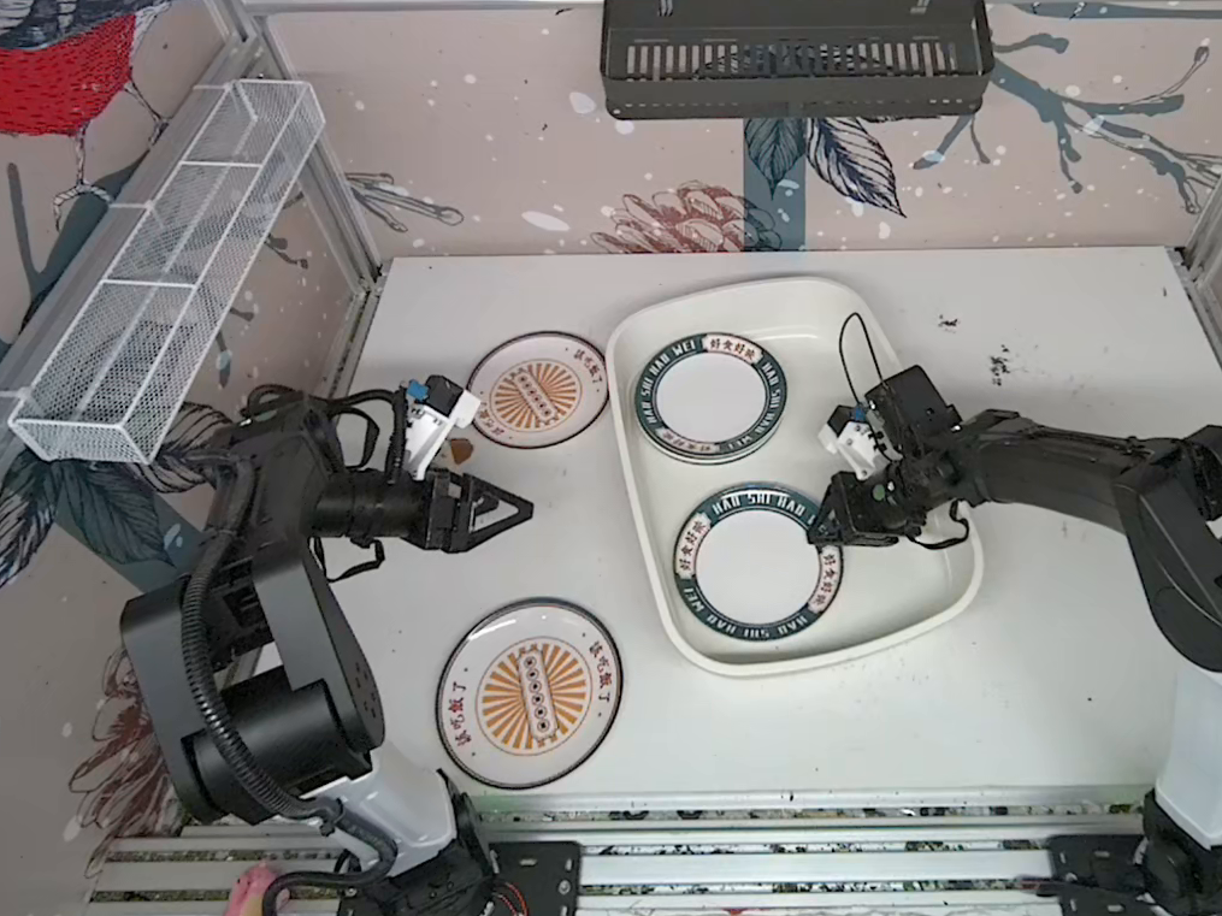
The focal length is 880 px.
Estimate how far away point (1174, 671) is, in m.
0.59
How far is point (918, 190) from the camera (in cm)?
120.3
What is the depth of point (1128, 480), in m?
0.55
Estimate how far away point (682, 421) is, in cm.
103.6
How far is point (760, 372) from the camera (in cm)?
107.5
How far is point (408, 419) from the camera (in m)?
0.78
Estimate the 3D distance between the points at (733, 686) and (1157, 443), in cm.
48.2
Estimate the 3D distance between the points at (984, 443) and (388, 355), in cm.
76.4
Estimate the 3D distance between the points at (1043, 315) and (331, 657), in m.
0.97
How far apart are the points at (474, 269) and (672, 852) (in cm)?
78.5
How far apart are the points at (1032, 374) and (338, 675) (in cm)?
87.7
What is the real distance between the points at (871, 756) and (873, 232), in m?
0.69
